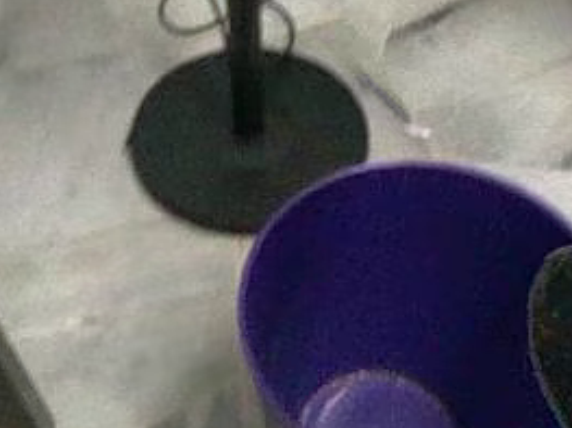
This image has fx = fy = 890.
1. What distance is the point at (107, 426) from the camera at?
Approx. 0.876 meters
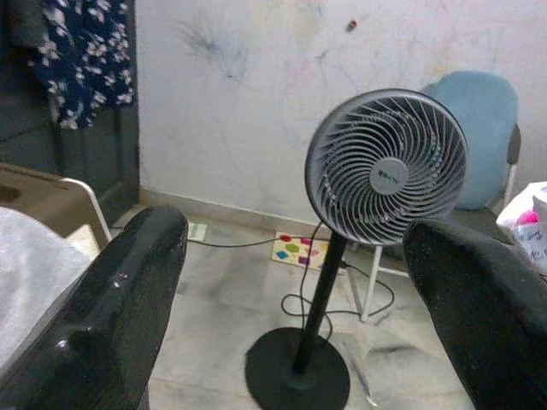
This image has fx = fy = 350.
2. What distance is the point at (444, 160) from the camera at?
Approx. 0.564 meters
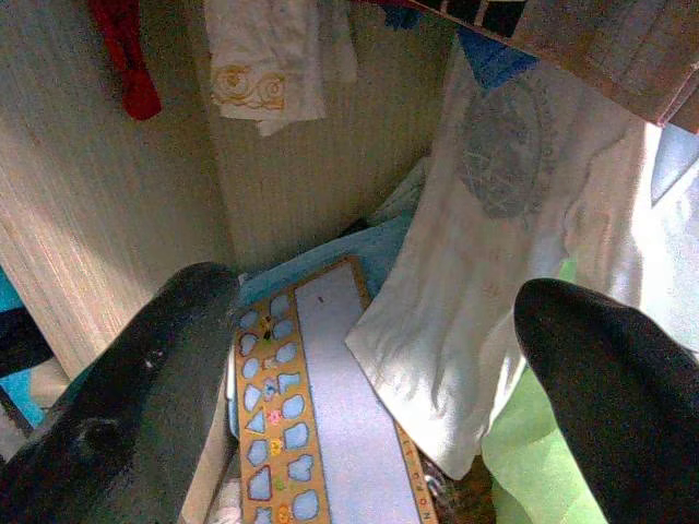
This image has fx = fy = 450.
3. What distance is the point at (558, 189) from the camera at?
Approx. 0.333 meters
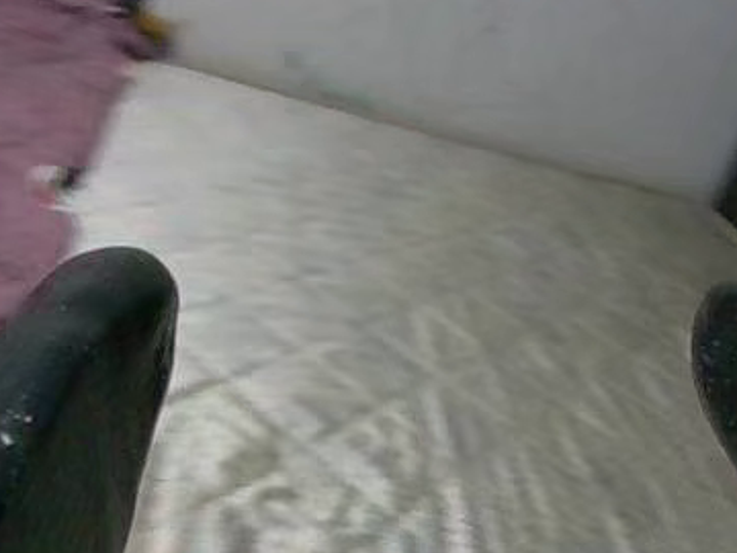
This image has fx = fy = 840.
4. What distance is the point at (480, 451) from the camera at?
Approx. 0.746 meters
